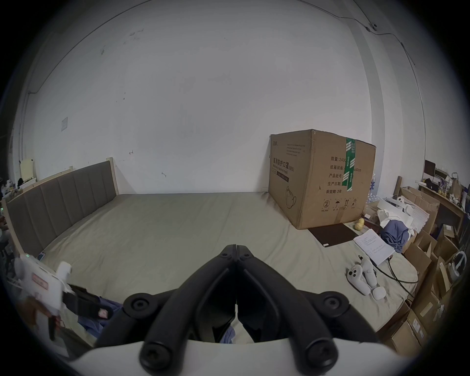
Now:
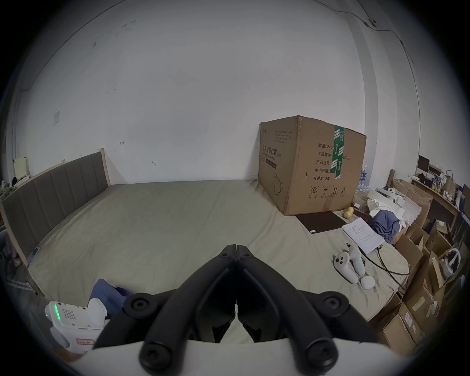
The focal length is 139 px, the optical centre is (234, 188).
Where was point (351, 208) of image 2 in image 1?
[362, 220]
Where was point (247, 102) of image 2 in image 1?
[257, 114]
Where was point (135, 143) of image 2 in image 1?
[145, 153]
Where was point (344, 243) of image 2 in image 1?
[356, 255]
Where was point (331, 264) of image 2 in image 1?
[344, 277]
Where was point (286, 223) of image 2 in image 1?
[299, 237]
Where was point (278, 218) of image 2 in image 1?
[292, 233]
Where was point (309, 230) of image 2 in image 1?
[322, 244]
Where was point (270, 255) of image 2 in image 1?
[285, 270]
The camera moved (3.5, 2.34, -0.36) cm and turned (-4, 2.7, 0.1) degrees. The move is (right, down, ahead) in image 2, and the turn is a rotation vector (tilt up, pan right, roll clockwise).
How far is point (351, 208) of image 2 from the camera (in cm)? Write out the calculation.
Same point in image 1: (362, 220)
Lens distortion: too large to triangulate
Depth: about 65.7 cm
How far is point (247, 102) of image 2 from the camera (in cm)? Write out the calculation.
Same point in image 1: (257, 114)
Lens distortion: too large to triangulate
Depth: about 100.2 cm
